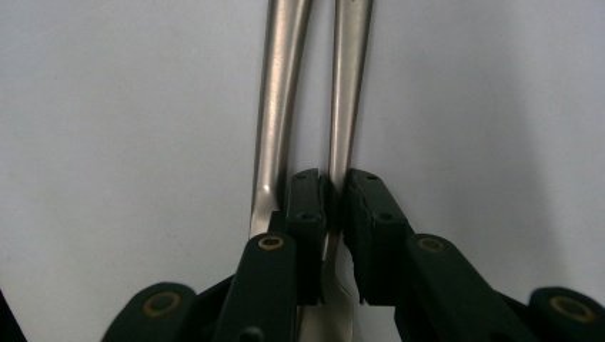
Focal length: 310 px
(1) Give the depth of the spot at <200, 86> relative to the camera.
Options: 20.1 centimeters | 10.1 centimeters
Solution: 10.1 centimeters
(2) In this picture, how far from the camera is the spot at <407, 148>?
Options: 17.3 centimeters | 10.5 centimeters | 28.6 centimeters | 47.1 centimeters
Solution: 10.5 centimeters
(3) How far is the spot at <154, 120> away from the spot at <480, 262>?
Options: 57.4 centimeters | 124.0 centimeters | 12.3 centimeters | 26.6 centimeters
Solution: 12.3 centimeters
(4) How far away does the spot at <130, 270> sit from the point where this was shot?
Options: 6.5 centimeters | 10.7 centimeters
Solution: 10.7 centimeters
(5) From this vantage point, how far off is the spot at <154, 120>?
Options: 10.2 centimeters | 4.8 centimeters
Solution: 10.2 centimeters
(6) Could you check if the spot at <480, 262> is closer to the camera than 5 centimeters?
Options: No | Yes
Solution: No
